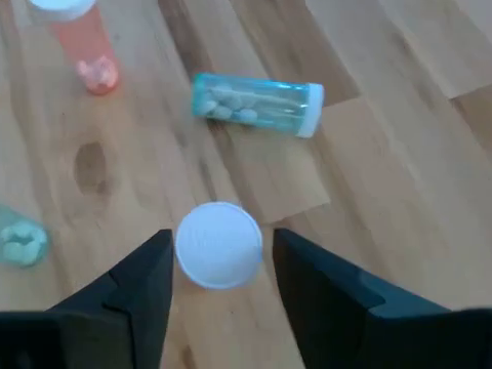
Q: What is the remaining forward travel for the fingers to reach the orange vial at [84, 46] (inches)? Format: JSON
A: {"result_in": 2.9}
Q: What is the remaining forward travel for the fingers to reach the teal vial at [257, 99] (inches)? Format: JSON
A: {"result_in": 3.1}
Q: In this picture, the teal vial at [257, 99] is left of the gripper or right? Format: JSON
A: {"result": "right"}
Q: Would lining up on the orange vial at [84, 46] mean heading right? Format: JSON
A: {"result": false}
